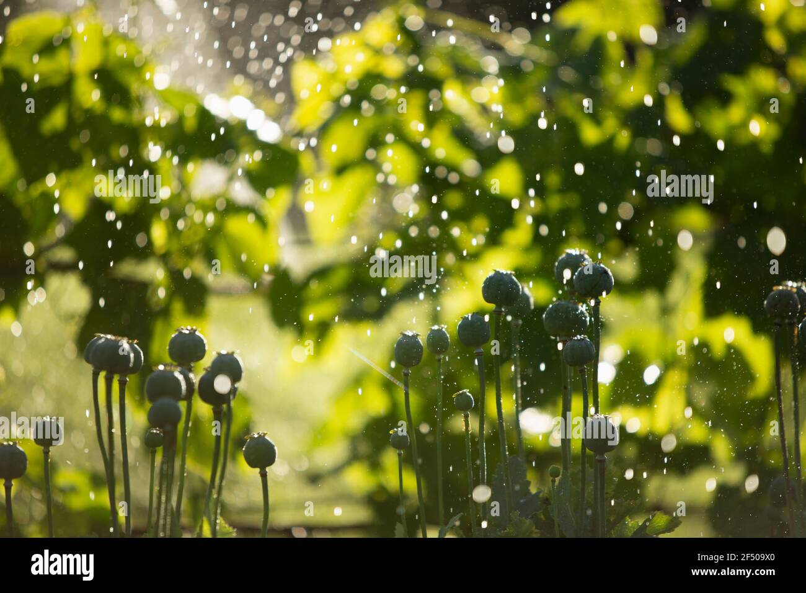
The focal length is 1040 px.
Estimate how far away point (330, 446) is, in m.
1.402
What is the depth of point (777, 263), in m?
1.407
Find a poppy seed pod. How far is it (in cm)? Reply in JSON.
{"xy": [565, 319], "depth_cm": 89.1}
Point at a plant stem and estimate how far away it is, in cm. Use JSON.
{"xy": [500, 411], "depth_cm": 97.1}
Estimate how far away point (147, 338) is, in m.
1.391
